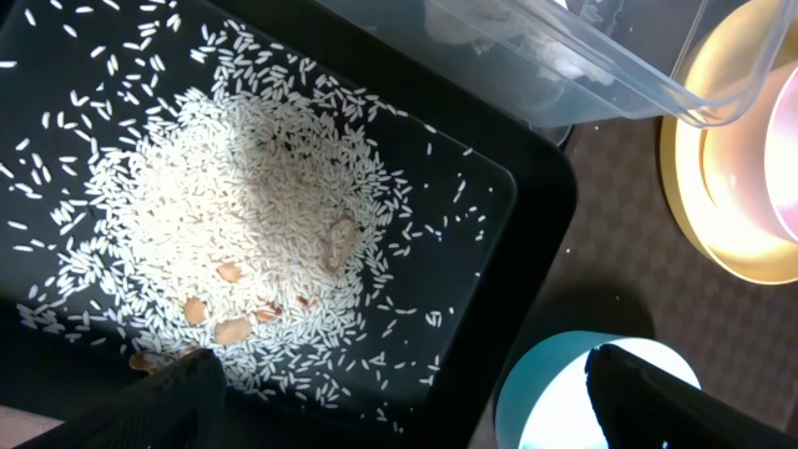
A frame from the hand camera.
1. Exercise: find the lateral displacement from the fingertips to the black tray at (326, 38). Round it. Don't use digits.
Three centimetres left.
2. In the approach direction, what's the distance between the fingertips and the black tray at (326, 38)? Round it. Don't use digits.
Thirteen centimetres.
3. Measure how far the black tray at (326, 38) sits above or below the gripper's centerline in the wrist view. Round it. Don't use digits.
Seven centimetres up.
